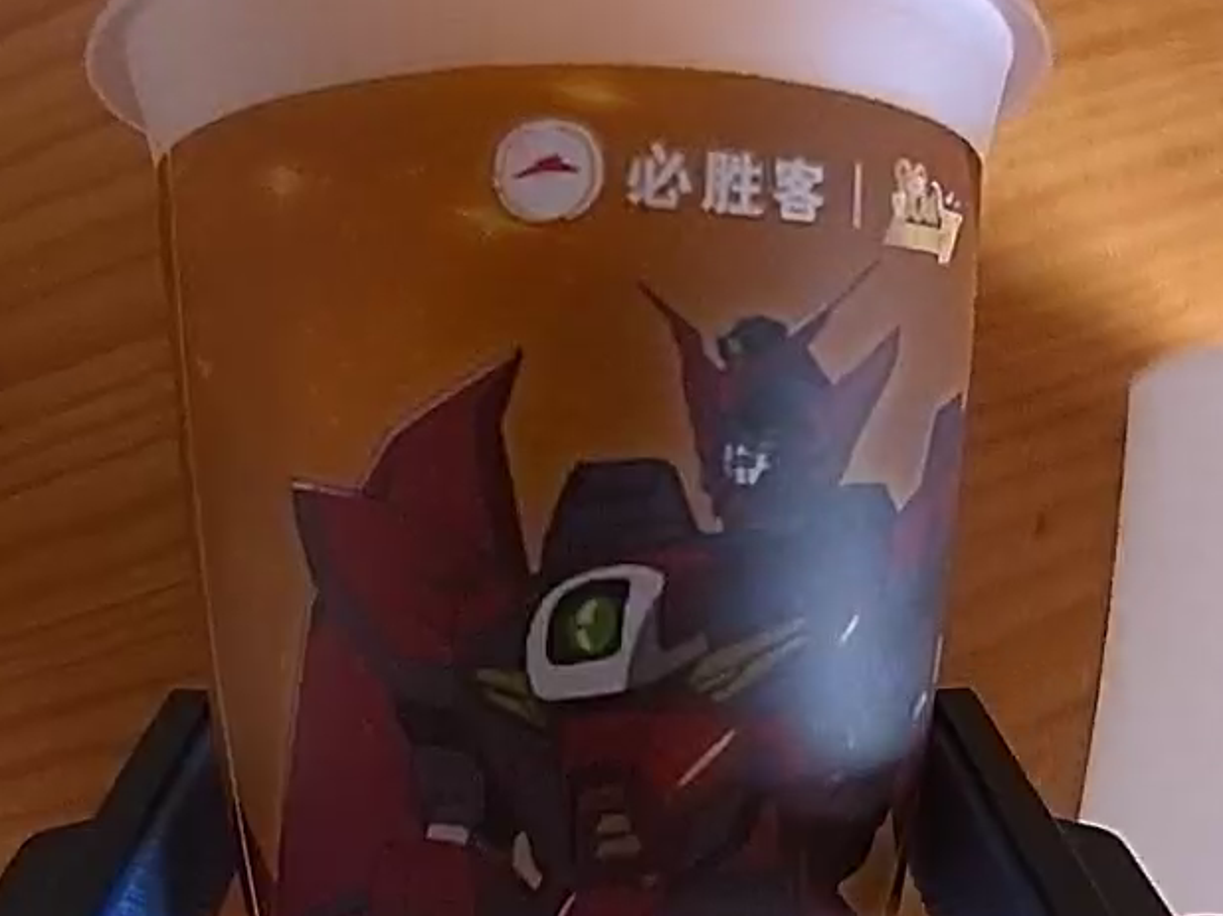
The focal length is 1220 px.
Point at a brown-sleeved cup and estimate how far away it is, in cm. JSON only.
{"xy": [574, 196], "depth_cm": 7.5}
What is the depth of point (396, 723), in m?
0.080
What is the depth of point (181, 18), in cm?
8.5
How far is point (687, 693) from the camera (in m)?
0.079
